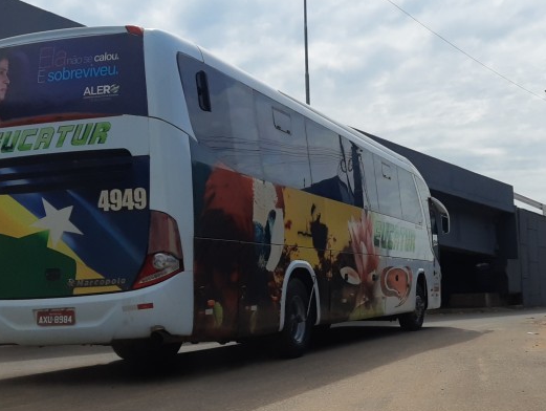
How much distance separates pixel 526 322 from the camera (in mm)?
22776

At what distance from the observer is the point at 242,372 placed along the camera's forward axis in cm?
940

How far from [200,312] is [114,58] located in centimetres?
283

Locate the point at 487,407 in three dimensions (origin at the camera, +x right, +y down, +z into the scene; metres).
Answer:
(1.88, 1.77, 6.91)

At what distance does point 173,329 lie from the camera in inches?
309

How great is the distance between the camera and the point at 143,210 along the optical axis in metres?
7.95

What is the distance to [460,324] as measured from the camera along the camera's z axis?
2203cm

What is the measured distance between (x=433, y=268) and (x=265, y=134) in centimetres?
954

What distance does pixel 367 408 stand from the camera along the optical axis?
6.81 metres

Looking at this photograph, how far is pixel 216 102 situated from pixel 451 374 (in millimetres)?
4140

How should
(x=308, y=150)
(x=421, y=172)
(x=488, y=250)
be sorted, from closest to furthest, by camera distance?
1. (x=308, y=150)
2. (x=421, y=172)
3. (x=488, y=250)

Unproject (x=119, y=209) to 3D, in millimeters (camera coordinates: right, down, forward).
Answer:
(-1570, 38, 8022)

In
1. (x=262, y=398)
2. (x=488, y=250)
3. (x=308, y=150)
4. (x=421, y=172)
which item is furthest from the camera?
(x=488, y=250)

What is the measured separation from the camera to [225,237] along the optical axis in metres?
8.90

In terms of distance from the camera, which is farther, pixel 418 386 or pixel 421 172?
pixel 421 172

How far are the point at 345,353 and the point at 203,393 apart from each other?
451 cm

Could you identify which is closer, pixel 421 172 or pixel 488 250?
pixel 421 172

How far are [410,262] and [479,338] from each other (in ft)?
7.98

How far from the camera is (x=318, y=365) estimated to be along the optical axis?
10.1m

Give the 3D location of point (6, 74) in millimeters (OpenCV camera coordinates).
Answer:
(-2907, -1425, 8508)

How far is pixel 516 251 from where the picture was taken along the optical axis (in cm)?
4654

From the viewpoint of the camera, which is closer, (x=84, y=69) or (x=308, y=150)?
(x=84, y=69)

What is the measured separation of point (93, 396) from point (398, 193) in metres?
9.85
